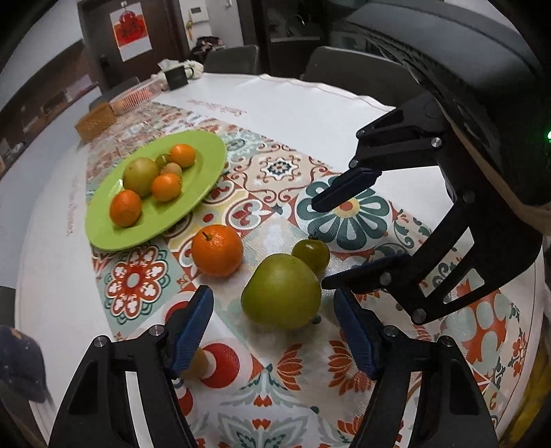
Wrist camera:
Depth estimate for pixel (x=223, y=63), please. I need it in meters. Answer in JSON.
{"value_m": 0.663}

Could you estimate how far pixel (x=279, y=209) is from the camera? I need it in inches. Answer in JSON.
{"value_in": 7.9}

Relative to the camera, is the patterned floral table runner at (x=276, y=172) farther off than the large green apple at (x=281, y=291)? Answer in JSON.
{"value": true}

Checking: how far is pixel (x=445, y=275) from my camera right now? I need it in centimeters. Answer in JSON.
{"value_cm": 14.0}

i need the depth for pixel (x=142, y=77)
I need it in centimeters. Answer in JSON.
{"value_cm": 140.5}

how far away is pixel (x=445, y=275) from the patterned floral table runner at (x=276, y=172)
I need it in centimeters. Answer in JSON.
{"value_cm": 20.6}

